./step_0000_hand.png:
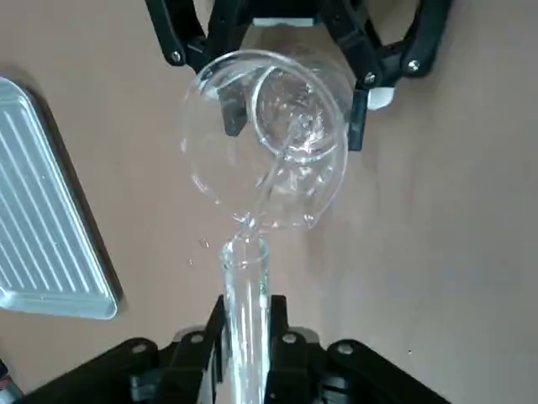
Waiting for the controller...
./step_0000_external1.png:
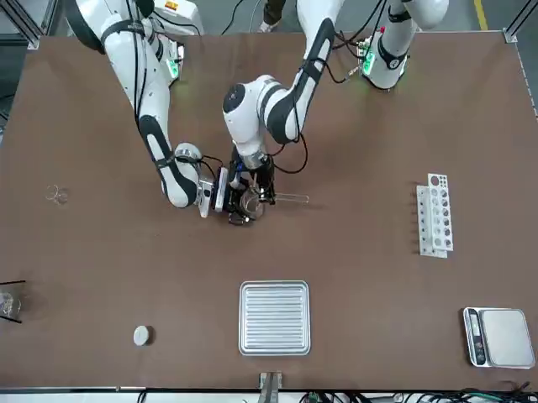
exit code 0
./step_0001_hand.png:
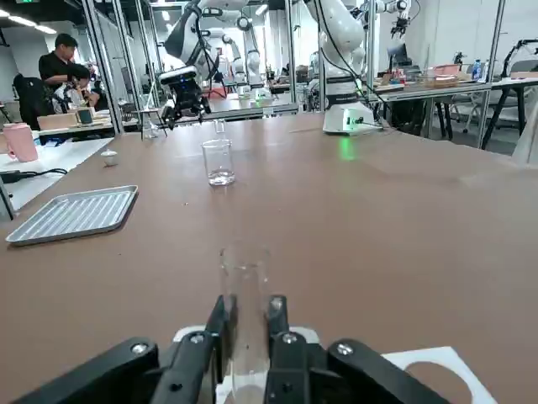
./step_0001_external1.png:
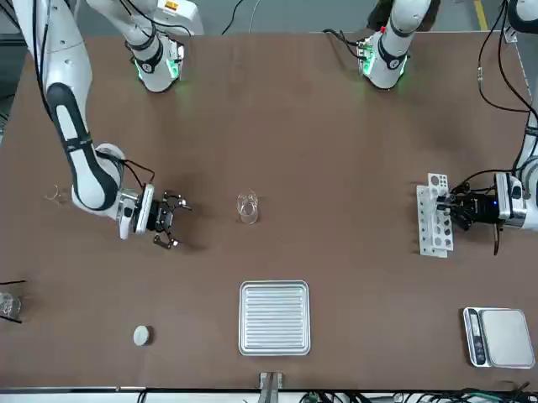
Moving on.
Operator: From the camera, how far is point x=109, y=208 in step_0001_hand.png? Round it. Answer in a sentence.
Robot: Point x=109, y=208 in step_0001_hand.png lies at roughly 0.70 m from the camera.
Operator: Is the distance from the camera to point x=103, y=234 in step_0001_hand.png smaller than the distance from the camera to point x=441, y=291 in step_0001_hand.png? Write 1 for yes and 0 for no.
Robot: 0
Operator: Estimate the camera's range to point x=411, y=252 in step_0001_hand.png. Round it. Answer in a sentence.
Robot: The camera sees point x=411, y=252 in step_0001_hand.png at a depth of 0.45 m.
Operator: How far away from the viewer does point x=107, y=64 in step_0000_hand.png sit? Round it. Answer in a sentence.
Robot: The picture puts point x=107, y=64 in step_0000_hand.png at a depth of 0.24 m.
